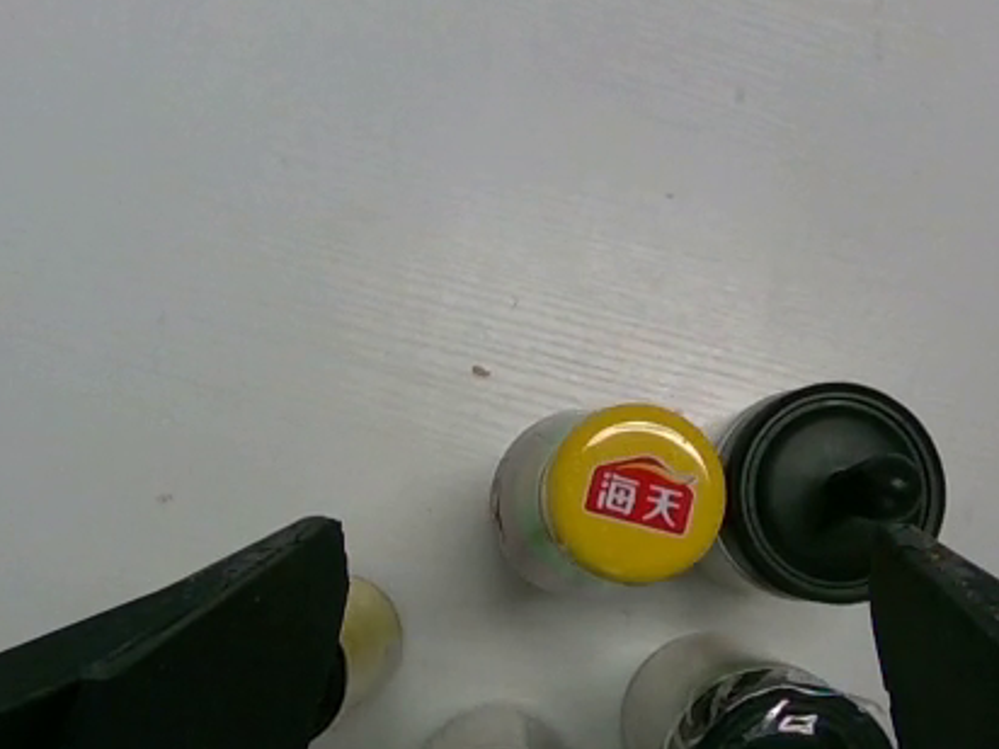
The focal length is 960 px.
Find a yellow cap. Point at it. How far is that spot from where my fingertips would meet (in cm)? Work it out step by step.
Where the fingertips would meet: at (601, 543), depth ~ 14.9 cm
Yellow cap: at (636, 476), depth ~ 17.0 cm
Ahead = object depth - fingertip depth = 17.0 - 14.9 = 2.1 cm
Right of the fingertips ~ 0.5 cm
Down from the fingertips ~ -1.0 cm
Distance = sqrt(ahead**2 + right**2 + down**2) = sqrt(2.1**2 + 0.5**2 + (-1.0)**2) = 2.4 cm
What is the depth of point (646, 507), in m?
0.169
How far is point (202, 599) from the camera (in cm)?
10.6
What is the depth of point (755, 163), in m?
0.378
